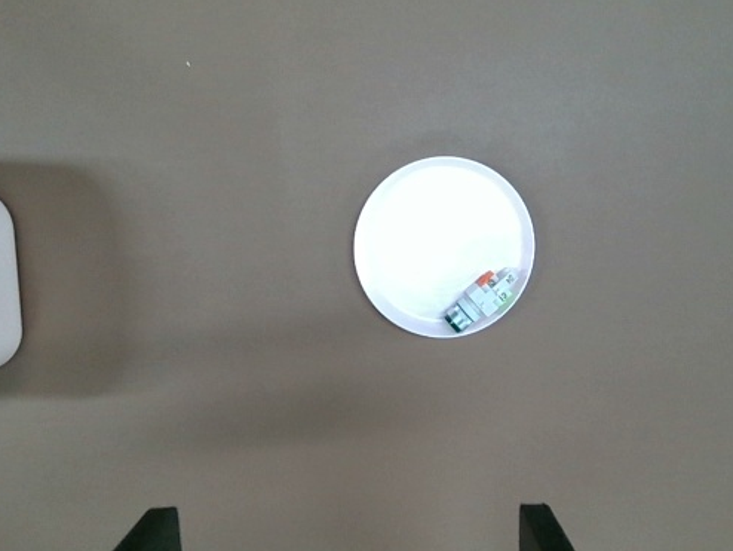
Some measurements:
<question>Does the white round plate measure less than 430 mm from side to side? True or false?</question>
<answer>True.</answer>
